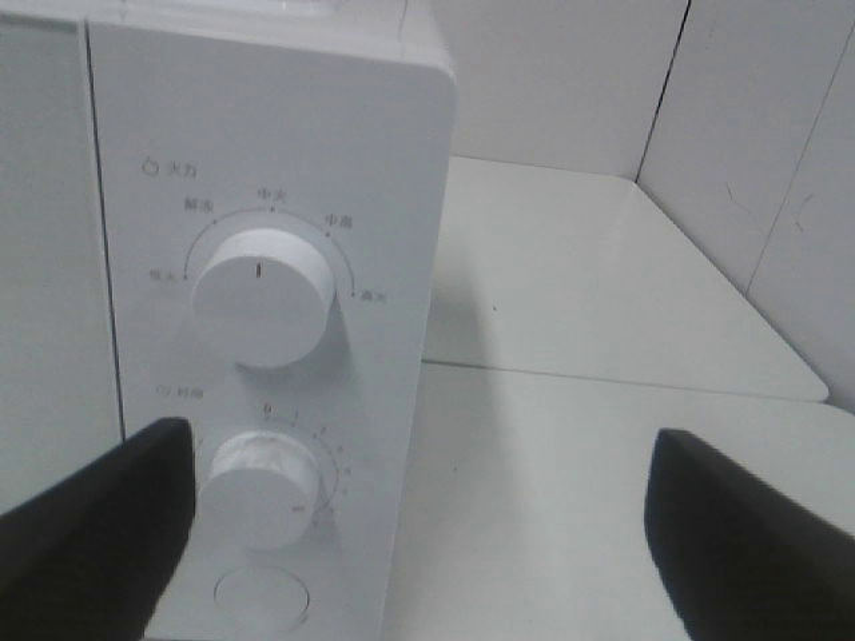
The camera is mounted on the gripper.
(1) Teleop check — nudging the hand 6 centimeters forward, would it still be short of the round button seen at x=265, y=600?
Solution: Yes
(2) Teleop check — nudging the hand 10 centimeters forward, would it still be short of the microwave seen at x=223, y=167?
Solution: No
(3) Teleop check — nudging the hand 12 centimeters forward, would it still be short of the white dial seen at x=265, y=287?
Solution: No
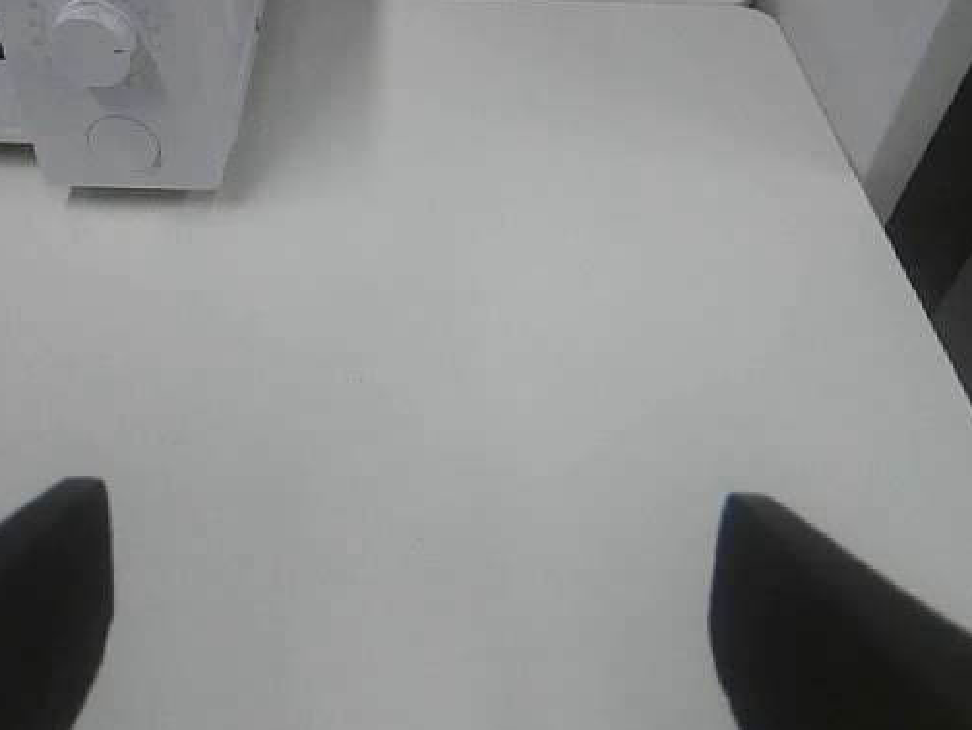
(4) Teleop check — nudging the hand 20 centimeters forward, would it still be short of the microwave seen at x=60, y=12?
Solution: Yes
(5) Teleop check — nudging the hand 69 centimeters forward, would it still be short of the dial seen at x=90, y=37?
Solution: No
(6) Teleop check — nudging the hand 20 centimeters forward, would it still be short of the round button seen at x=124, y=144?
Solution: Yes
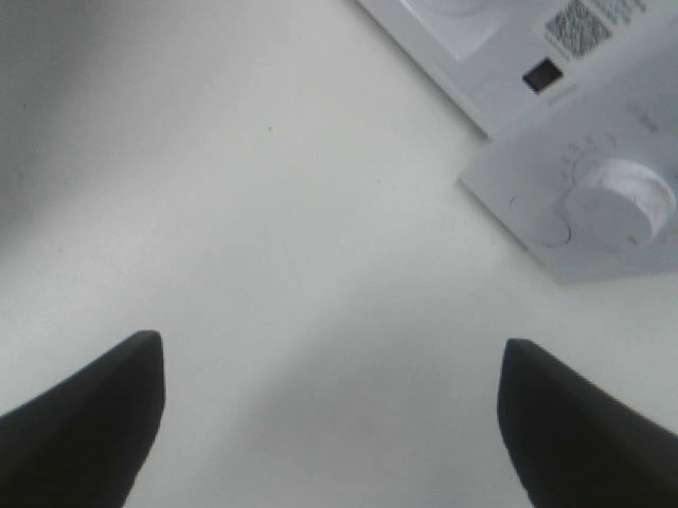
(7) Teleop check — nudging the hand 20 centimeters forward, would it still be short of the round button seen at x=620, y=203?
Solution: No
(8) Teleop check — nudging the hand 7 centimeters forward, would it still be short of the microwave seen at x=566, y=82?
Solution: Yes
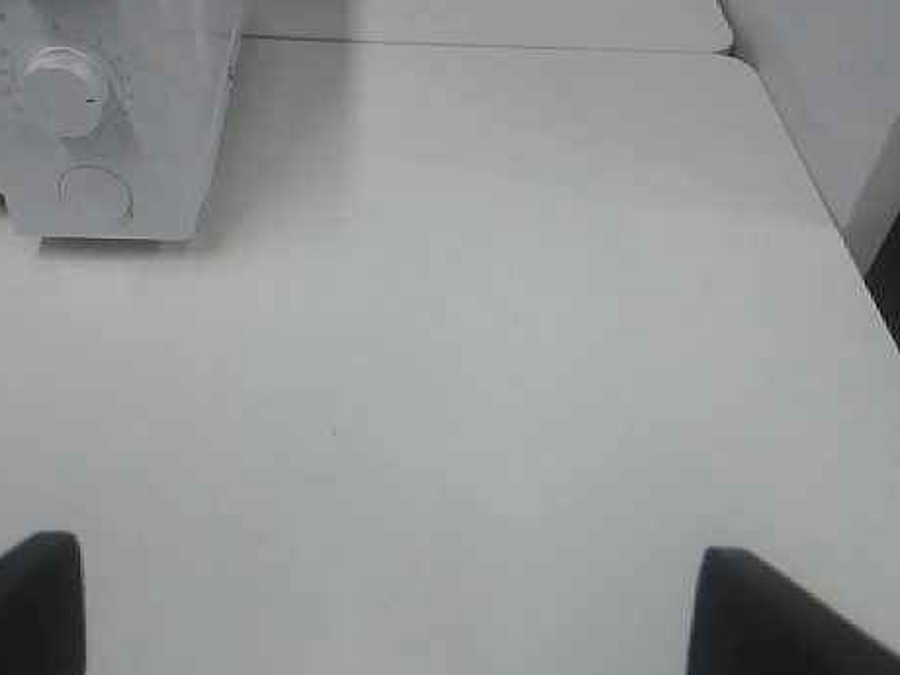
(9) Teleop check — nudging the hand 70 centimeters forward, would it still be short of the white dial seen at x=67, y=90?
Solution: No
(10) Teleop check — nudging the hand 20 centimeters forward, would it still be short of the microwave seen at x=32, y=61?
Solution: Yes
